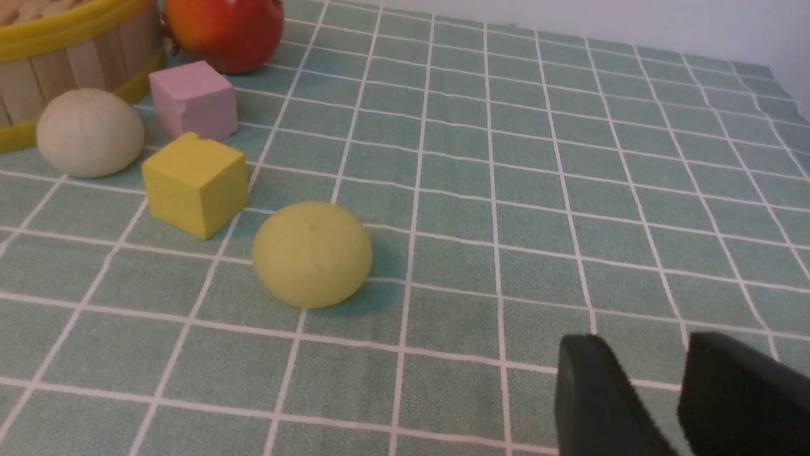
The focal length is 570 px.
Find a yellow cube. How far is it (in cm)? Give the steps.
Pixel: (195, 173)
Edges: (145, 161), (244, 206)
Size in the image = √((244 − 145)² + (206 − 161)²) = 109 px
Actual size ≈ 5.4 cm
Distance from the camera = focal length × actual size ÷ size in the image = 570 × 5.4 ÷ 109 = 28.2 cm
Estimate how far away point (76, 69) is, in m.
0.325
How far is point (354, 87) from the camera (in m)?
0.428
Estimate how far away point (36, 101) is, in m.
0.317
